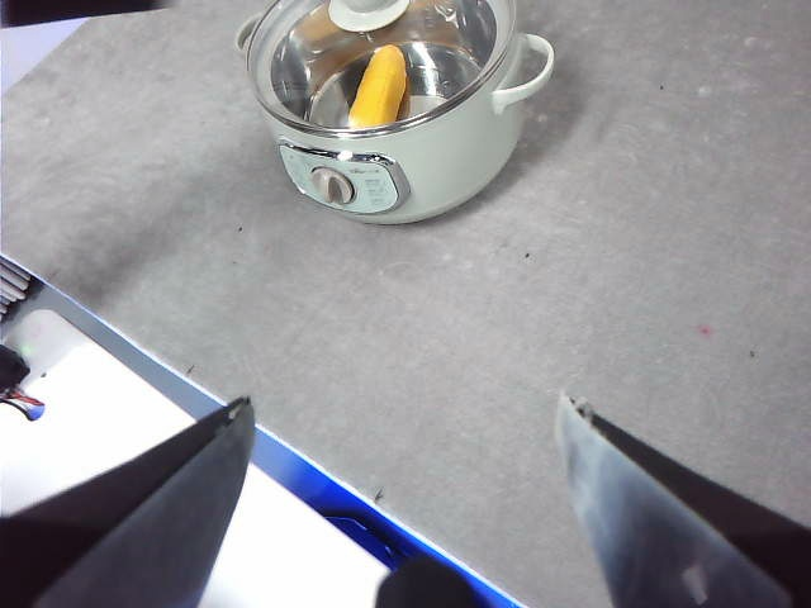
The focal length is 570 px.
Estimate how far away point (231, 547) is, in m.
0.452
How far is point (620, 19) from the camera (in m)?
0.639
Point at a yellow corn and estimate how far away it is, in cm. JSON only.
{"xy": [379, 88], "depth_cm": 53.2}
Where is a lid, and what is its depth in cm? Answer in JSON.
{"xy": [379, 57], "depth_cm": 56.1}
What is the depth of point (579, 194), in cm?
54.1
